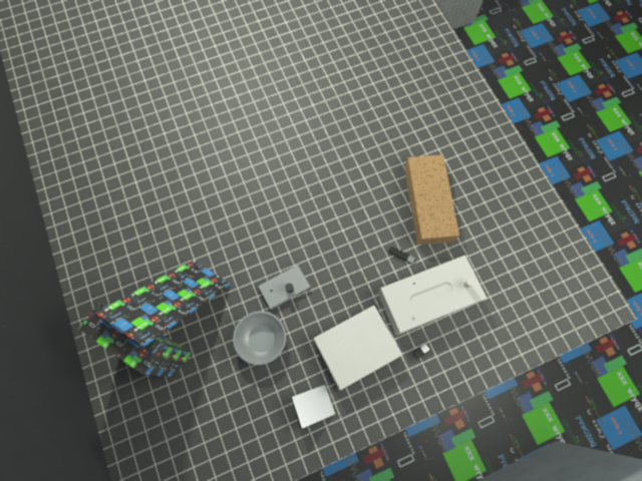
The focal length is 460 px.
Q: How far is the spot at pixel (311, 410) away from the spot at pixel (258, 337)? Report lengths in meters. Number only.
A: 0.165
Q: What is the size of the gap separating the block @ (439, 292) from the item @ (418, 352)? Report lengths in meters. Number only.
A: 0.034
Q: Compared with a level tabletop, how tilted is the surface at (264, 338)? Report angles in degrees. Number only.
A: 0
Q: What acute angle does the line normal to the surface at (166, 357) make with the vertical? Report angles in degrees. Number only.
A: 90
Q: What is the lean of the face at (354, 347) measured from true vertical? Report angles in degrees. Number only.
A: 90
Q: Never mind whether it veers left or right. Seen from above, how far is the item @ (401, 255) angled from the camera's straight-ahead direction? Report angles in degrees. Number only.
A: 64
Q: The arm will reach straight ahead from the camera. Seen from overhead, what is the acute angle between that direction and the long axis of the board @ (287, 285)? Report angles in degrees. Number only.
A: 59
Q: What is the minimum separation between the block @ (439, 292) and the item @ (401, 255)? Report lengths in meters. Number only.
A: 0.029
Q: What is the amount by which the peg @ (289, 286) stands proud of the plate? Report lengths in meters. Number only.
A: 0.021
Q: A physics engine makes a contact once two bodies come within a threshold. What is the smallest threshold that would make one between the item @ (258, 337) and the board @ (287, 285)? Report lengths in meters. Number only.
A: 0.017
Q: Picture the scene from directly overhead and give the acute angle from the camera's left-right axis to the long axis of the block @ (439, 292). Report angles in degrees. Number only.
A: 21
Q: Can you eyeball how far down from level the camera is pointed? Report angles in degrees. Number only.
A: 72
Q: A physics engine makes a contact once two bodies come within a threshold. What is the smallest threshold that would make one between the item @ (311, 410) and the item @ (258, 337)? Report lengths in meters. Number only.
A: 0.072
